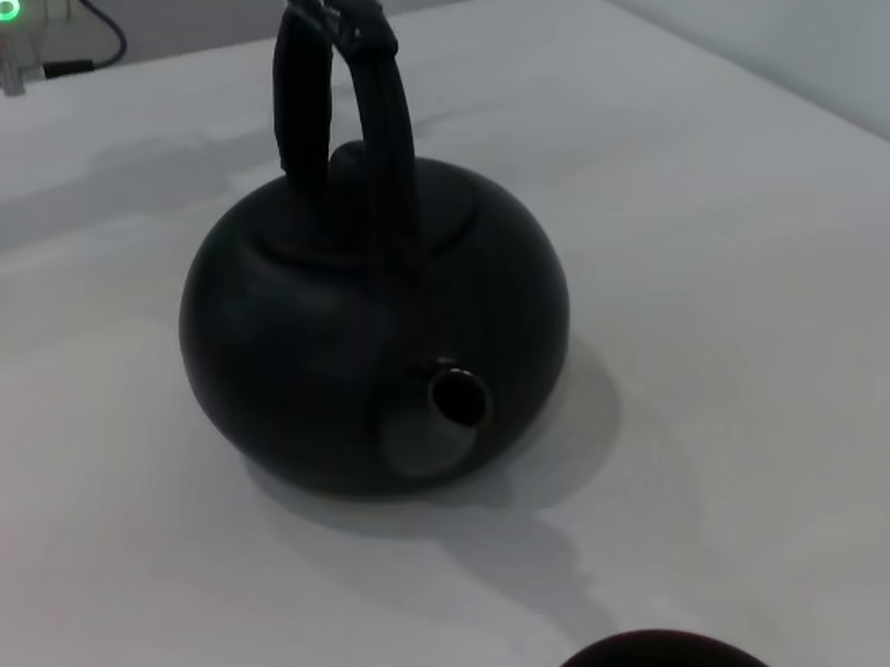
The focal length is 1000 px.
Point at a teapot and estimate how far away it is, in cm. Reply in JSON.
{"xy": [377, 307], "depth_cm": 28.8}
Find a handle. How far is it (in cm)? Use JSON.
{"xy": [332, 14], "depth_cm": 27.8}
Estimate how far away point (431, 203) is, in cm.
31.7
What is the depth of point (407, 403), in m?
0.263
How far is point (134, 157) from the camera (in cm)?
57.5
